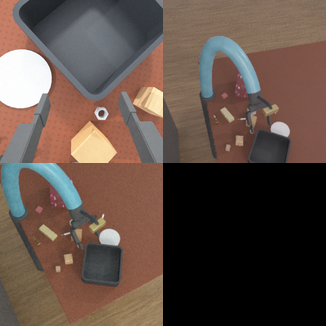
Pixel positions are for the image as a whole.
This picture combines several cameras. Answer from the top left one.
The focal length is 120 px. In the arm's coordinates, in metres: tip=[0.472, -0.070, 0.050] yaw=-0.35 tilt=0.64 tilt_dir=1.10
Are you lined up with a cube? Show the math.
Cube: at (150, 100)
Spot straight below the gripper: (81, 96)
Error right in the picture ≈ 0.100 m
Error up in the picture ≈ -0.007 m
Picture right, in the arm's axes = (cos(yaw), sin(yaw)) = (cos(-0.35), sin(-0.35)) = (0.939, -0.343)
Picture up, in the arm's axes = (-sin(yaw), cos(yaw)) = (0.343, 0.939)
Move = error right × picture right + error up × picture up = 0.100 × (0.939, -0.343) + (-0.007) × (0.343, 0.939) = (0.091, -0.041) m
Target = tip + move = (0.472, -0.070) + (0.091, -0.041) = (0.563, -0.111) m
Distance to move = √(0.091² + (-0.041)²) = 0.100 m
Lined up (within 0.02 m)? 0.100 ≥ 0.02, so no
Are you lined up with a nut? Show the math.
Nut: at (104, 115)
Spot straight below the gripper: (81, 96)
Error right in the picture ≈ 0.039 m
Error up in the picture ≈ -0.033 m
Picture right, in the arm's axes = (cos(yaw), sin(yaw)) = (cos(-0.35), sin(-0.35)) = (0.939, -0.343)
Picture up, in the arm's axes = (-sin(yaw), cos(yaw)) = (0.343, 0.939)
Move = error right × picture right + error up × picture up = 0.039 × (0.939, -0.343) + (-0.033) × (0.343, 0.939) = (0.025, -0.044) m
Target = tip + move = (0.472, -0.070) + (0.025, -0.044) = (0.497, -0.114) m
Distance to move = √(0.025² + (-0.044)²) = 0.051 m
Lined up (within 0.02 m)? 0.051 ≥ 0.02, so no
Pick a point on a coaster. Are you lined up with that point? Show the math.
Coaster: at (23, 78)
Spot straight below the gripper: (81, 96)
Error right in the picture ≈ -0.095 m
Error up in the picture ≈ 0.032 m
Picture right, in the arm's axes = (cos(yaw), sin(yaw)) = (cos(-0.35), sin(-0.35)) = (0.939, -0.343)
Picture up, in the arm's axes = (-sin(yaw), cos(yaw)) = (0.343, 0.939)
Move = error right × picture right + error up × picture up = -0.095 × (0.939, -0.343) + 0.032 × (0.343, 0.939) = (-0.078, 0.063) m
Target = tip + move = (0.472, -0.070) + (-0.078, 0.063) = (0.394, -0.007) m
Distance to move = √((-0.078)² + 0.063²) = 0.100 m
Lined up (within 0.02 m)? 0.100 ≥ 0.02, so no
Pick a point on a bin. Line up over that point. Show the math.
Bin: at (93, 37)
Spot straight below the gripper: (81, 96)
Error right in the picture ≈ 0.022 m
Error up in the picture ≈ 0.102 m
Picture right, in the arm's axes = (cos(yaw), sin(yaw)) = (cos(-0.35), sin(-0.35)) = (0.939, -0.343)
Picture up, in the arm's axes = (-sin(yaw), cos(yaw)) = (0.343, 0.939)
Move = error right × picture right + error up × picture up = 0.022 × (0.939, -0.343) + 0.102 × (0.343, 0.939) = (0.056, 0.088) m
Target = tip + move = (0.472, -0.070) + (0.056, 0.088) = (0.528, 0.018) m
Distance to move = √(0.056² + 0.088²) = 0.104 m
Lined up already (within 0.02 m)? 0.104 ≥ 0.02, so no
